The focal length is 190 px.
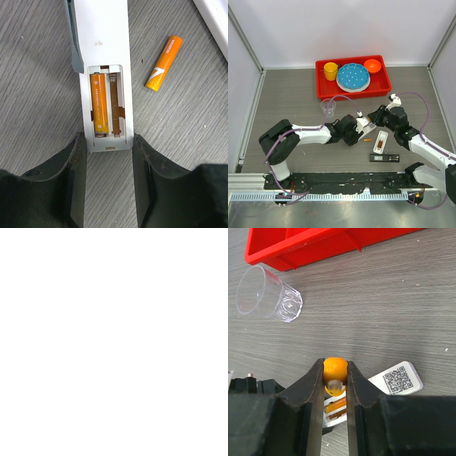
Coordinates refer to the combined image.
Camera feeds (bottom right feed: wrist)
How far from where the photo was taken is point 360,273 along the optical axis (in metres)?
0.293

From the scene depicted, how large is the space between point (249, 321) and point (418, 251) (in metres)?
0.390

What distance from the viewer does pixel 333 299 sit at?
314 millimetres

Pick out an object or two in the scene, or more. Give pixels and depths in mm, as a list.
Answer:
- QR code (398, 379): 215 mm
- white remote (415, 382): 205 mm

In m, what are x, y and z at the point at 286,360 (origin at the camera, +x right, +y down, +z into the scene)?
(-0.106, 0.036, 0.352)

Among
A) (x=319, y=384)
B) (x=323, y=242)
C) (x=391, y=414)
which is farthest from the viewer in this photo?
(x=323, y=242)

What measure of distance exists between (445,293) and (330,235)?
0.559 feet

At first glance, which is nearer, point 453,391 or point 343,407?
point 453,391

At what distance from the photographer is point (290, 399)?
0.072 metres

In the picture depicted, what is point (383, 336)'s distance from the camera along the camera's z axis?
0.838 feet

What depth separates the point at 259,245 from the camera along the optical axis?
0.361 meters

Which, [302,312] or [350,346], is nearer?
[350,346]

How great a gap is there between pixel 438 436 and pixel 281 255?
1.166ft

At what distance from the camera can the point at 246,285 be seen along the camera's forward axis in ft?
1.058

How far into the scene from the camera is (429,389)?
215 millimetres

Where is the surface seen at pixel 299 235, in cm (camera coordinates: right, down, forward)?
(-6.2, -15.4, 26.6)

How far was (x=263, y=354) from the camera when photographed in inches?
15.47

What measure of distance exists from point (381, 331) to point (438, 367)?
0.085 m
